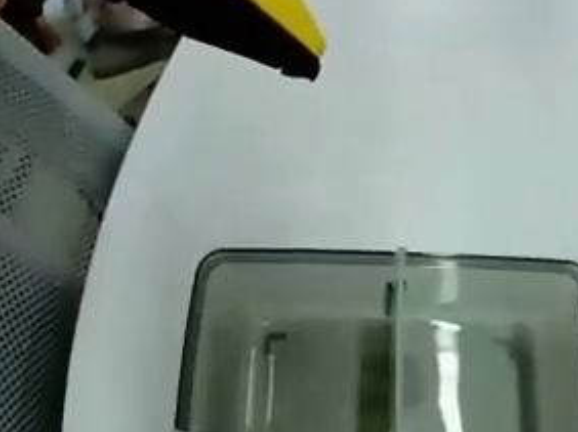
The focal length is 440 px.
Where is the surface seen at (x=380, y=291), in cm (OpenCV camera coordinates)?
(2.8, 2.3, 13.1)

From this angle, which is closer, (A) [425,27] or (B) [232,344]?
(B) [232,344]

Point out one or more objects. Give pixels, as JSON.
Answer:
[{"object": "thin clear divider", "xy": [396, 338]}]

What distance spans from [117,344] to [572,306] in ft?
0.562

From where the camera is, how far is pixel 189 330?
11.3 centimetres

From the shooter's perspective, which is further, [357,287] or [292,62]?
[357,287]

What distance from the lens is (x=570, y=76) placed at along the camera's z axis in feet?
0.697

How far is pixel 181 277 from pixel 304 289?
0.211 ft

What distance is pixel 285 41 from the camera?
0.075 m

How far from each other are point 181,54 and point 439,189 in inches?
7.46

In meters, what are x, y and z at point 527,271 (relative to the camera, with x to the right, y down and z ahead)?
(0.066, 0.013, 0.108)

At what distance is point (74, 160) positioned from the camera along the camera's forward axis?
8.52 inches

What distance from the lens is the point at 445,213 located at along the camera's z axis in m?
0.171

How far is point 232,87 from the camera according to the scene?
0.237 metres

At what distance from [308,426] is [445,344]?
5.7 cm

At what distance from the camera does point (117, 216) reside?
0.202 m

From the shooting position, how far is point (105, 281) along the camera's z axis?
0.184 m

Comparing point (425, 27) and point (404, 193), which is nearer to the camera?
point (404, 193)
